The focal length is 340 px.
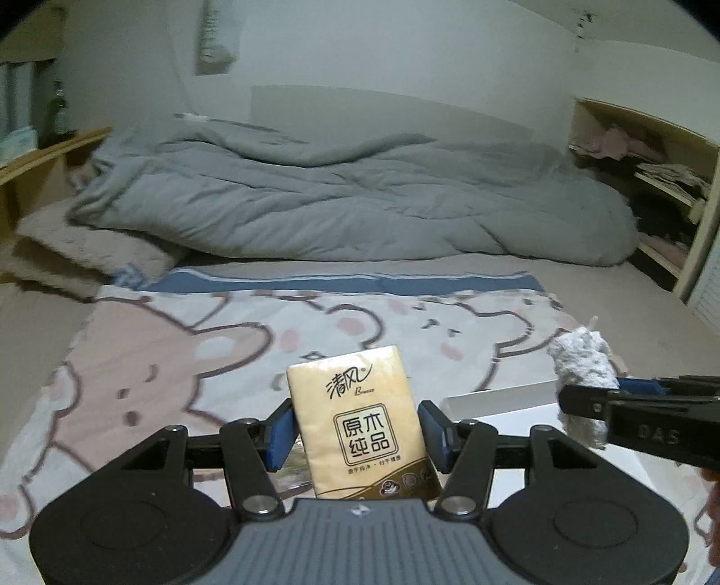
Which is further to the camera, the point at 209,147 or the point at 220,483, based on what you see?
the point at 209,147

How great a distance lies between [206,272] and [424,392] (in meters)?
0.490

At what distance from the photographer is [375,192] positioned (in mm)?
891

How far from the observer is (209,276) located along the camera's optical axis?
62.5 centimetres

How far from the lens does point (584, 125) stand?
113.4cm

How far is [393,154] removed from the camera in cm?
100.9

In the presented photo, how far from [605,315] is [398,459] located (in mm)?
854

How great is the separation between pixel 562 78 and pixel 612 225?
31.02 inches

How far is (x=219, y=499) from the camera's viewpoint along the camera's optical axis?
0.305m

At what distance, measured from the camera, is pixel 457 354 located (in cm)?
53.7

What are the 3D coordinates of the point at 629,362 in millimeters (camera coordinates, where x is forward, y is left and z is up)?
(565, -600, -75)

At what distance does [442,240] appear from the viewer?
83.2 cm

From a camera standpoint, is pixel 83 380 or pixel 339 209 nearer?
pixel 83 380

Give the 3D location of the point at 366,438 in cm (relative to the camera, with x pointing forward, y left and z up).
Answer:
(12.5, -0.3, -4.2)

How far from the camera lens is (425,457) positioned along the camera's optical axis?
0.411 feet

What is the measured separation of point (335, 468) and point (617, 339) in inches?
31.54

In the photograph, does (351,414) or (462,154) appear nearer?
(351,414)
